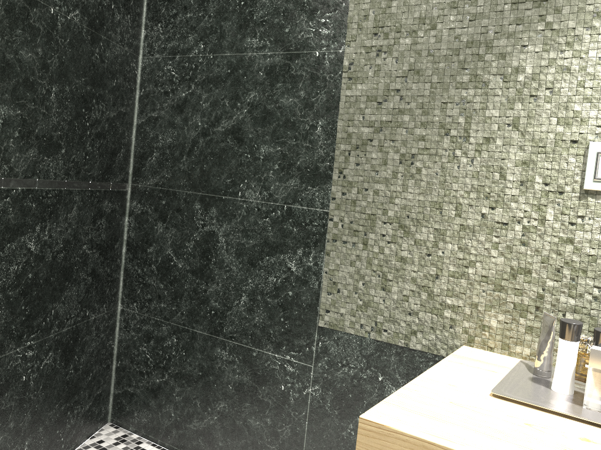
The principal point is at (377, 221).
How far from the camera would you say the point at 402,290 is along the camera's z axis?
1.63 m

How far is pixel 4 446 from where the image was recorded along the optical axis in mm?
1638

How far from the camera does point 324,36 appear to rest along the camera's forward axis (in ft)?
5.84

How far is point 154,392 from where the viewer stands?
7.11 ft

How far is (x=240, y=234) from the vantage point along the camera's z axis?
6.40 ft

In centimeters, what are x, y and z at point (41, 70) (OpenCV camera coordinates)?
(-106, -47, 161)

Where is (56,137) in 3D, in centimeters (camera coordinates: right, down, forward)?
(-108, -28, 172)

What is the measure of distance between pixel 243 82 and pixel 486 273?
116cm

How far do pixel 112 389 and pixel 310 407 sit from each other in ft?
3.52

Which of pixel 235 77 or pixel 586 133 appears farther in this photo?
pixel 235 77

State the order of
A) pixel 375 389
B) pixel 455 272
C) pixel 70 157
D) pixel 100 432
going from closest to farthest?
1. pixel 455 272
2. pixel 375 389
3. pixel 70 157
4. pixel 100 432

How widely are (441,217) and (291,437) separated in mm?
973

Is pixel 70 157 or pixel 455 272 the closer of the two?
pixel 455 272

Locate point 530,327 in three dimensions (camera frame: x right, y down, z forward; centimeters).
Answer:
(43, 30, 145)

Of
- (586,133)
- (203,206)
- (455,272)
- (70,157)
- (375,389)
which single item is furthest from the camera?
(203,206)

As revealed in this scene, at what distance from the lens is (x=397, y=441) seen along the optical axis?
94 cm

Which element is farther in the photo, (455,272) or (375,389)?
(375,389)

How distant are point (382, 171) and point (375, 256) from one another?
0.92 ft

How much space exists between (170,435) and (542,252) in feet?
5.54

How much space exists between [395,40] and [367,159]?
0.39m

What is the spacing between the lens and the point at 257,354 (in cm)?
191

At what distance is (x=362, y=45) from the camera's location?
67.3 inches

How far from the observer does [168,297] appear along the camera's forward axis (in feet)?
6.99
